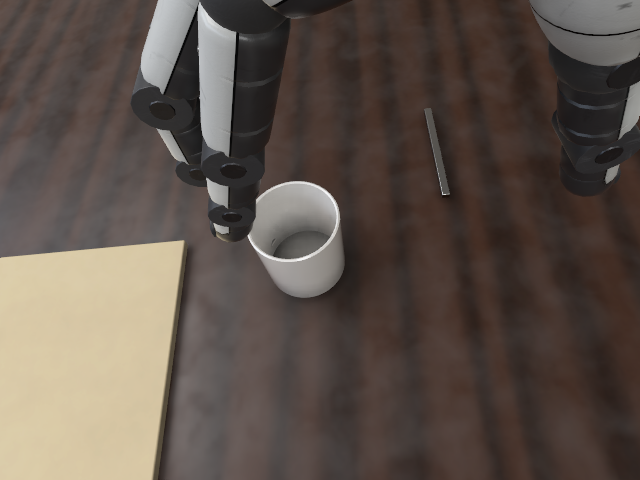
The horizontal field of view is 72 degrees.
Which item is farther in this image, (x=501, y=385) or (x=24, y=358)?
(x=24, y=358)

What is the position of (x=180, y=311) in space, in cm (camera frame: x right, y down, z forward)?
(-15.5, 7.9, 49.3)

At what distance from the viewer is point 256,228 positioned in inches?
17.61

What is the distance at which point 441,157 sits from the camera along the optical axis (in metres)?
0.54

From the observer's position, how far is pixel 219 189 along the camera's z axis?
0.17m

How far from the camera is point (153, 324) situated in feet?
1.56

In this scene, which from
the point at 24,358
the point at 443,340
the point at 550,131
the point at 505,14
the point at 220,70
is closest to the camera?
the point at 220,70

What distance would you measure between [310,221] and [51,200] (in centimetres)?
36.6

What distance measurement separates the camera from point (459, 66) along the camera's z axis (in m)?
0.63

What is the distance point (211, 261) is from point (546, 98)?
0.47 meters

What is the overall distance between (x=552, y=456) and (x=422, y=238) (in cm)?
23.8

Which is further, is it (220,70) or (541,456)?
(541,456)

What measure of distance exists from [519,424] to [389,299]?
16.4cm

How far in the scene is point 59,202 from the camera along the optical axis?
594 mm

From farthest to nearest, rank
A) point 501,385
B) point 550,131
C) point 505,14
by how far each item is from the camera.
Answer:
point 505,14 > point 550,131 > point 501,385

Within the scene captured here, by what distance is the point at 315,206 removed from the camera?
0.47 meters

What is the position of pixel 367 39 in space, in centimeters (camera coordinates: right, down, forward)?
(7.3, -30.7, 67.8)

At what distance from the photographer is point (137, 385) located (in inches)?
17.54

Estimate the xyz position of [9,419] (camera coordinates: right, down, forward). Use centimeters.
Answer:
(-31.1, 18.0, 44.5)

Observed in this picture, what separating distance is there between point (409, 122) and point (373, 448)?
39.7cm

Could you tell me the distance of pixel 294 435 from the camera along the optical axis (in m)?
0.42

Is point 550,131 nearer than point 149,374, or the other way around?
point 149,374

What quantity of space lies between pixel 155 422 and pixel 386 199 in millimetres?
343
